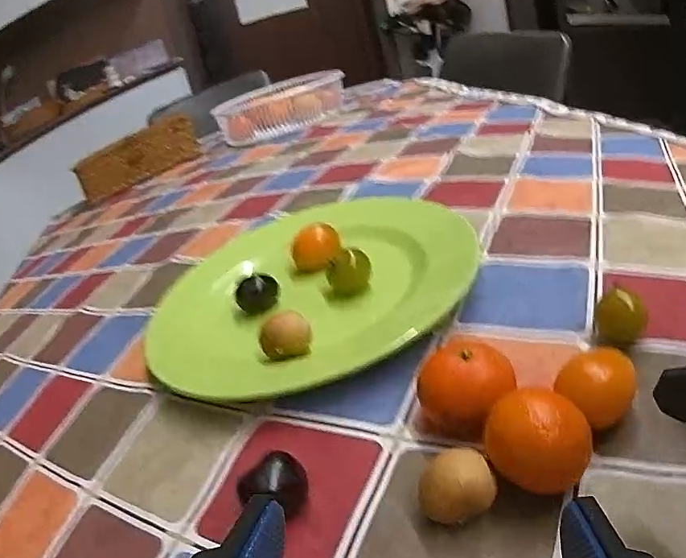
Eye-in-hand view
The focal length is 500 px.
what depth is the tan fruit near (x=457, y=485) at 147 mm
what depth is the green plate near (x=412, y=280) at 295 mm
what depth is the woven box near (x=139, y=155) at 899 mm
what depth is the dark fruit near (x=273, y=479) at 175 mm
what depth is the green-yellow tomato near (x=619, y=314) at 200 mm
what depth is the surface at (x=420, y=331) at 227 mm
